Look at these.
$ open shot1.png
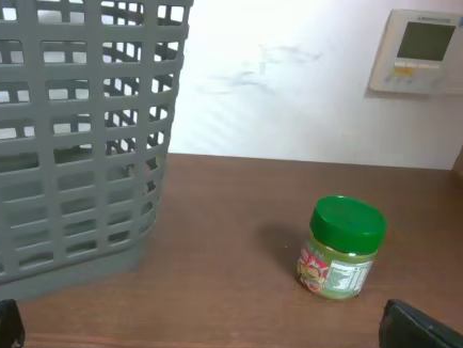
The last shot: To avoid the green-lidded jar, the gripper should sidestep left.
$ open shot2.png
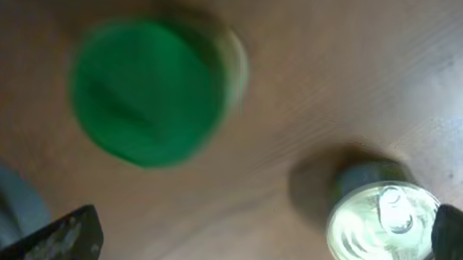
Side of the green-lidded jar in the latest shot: left.
